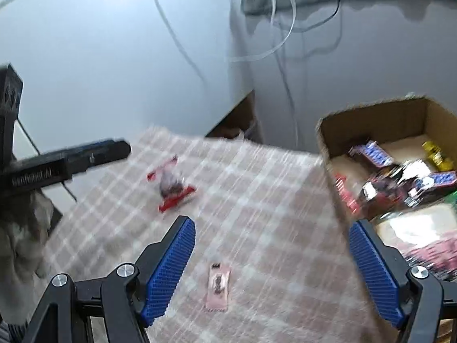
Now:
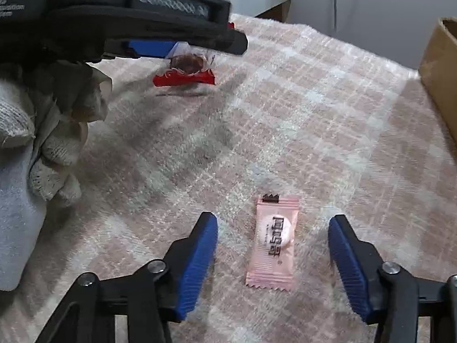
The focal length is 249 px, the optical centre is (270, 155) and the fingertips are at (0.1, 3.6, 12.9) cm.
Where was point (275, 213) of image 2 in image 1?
[217, 272]
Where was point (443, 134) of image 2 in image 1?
[332, 205]
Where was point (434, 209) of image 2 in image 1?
[317, 260]
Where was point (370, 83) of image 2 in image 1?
[281, 181]
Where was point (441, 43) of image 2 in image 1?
[321, 139]
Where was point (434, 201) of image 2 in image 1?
[317, 255]
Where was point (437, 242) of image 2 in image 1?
[317, 280]
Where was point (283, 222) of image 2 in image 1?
[221, 277]
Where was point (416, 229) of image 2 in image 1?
[302, 274]
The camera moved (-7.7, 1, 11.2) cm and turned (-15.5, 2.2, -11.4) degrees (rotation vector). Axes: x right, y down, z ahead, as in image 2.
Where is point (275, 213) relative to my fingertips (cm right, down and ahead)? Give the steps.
Match in image 1: (217, 272)
Lens distortion: too large to triangulate
Depth by eye ≈ 12.4 cm
Right of the camera = (x - centre x) · depth / focal length = (275 - 270) · 12.4 / 249 = 0.2 cm
Down from the camera = (y - centre y) · depth / focal length = (213 - 155) · 12.4 / 249 = 2.9 cm
Offset = (right, down, depth) - fingertips = (0.2, 2.9, 12.4) - (0.1, 3.6, 12.9) = (0.1, -0.7, -0.5) cm
If I closed now, would that point be between the fingertips? yes
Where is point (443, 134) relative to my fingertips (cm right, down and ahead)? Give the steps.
Match in image 1: (332, 205)
Lens distortion: too large to triangulate
Depth by eye ≈ 15.3 cm
Right of the camera ≈ 13.0 cm
Down from the camera ≈ -1.6 cm
Offset = (right, down, depth) - fingertips = (13.0, -1.6, 15.3) - (0.1, 3.6, 12.9) = (12.9, -5.2, 2.4) cm
If I closed now, would that point be between the fingertips? no
